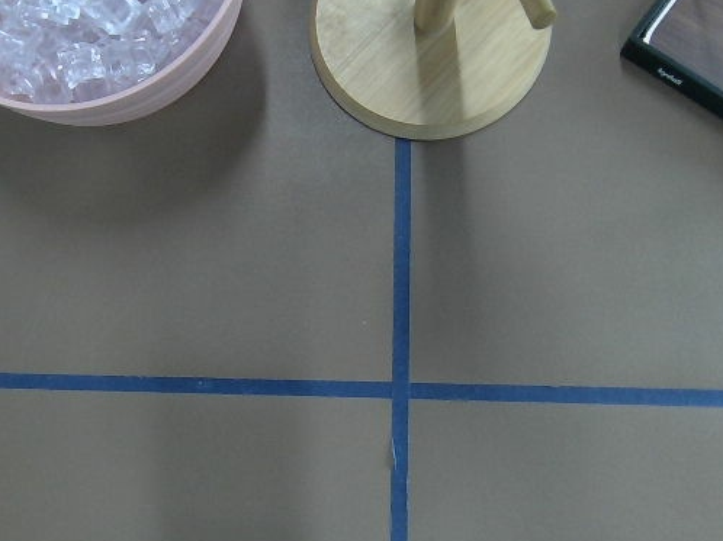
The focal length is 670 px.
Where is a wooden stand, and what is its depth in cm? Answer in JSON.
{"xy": [427, 54], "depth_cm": 41.9}
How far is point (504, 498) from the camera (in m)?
0.40
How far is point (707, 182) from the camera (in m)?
0.41
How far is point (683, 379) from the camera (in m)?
0.40
